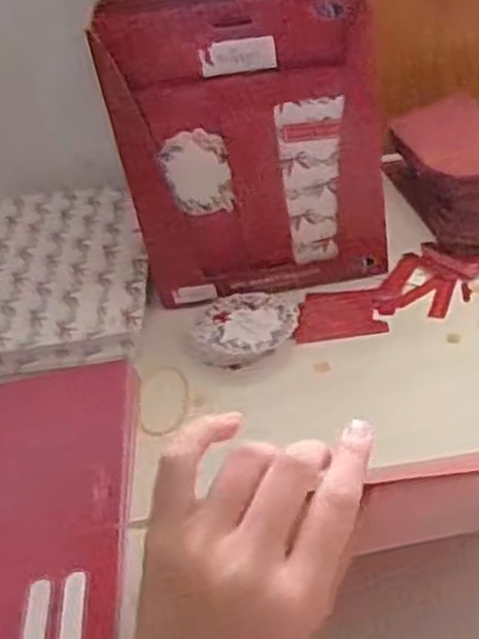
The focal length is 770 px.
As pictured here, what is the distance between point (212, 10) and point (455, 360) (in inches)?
12.32

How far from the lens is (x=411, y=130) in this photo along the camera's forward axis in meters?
0.771

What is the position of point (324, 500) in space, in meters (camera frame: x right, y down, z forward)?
(0.032, 0.065, 0.278)

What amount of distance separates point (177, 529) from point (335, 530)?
2.21 inches

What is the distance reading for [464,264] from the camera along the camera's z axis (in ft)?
2.178

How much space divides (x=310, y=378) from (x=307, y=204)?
0.494 feet

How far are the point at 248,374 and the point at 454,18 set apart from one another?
0.478 m

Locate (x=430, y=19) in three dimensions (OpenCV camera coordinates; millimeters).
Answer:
(205, -321, 801)

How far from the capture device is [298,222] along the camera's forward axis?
0.644 metres

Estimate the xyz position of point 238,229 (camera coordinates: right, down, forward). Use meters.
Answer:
(0.002, -0.075, 0.642)

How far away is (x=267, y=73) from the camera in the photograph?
580mm

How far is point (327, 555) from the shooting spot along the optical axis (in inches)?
10.61

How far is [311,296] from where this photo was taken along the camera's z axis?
2.184 ft

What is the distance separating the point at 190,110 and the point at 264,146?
62 millimetres

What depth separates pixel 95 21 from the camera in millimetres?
555

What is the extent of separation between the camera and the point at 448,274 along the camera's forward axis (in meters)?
0.655

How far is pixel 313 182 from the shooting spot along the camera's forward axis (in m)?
0.627

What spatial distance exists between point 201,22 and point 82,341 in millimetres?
263
